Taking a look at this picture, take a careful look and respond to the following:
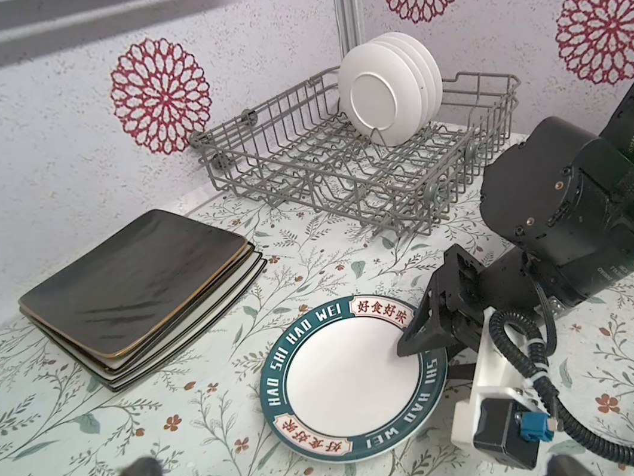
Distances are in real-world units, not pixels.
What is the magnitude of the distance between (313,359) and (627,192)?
0.316 metres

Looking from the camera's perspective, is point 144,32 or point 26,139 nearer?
point 26,139

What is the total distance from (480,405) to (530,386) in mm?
45

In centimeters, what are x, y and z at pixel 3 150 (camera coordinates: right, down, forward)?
(-40.9, -10.6, 58.0)

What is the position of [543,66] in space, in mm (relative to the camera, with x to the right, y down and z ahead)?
(416, -294, 703)

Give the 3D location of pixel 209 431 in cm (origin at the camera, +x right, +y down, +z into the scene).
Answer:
(-10.0, 17.1, 38.8)

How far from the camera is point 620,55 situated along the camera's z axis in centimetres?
61.5

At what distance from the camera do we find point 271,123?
863mm

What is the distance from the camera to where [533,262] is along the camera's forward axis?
0.867 ft

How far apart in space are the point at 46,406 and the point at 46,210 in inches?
11.36

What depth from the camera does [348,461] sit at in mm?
319

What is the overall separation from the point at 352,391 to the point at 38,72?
0.567 meters

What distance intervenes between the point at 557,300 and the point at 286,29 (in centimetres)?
76.4

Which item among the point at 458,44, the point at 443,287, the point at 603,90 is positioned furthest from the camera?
the point at 458,44

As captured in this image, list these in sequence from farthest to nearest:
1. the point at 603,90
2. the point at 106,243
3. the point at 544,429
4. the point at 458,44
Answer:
the point at 458,44 > the point at 603,90 > the point at 106,243 > the point at 544,429

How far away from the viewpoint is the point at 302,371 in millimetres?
415

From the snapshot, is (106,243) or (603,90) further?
(603,90)

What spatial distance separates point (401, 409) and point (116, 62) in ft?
2.022

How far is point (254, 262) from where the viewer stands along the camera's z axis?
20.62 inches

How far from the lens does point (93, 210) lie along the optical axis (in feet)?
2.218

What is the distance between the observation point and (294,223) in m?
0.643

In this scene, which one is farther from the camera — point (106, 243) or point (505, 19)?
point (505, 19)

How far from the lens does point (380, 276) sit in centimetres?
50.6
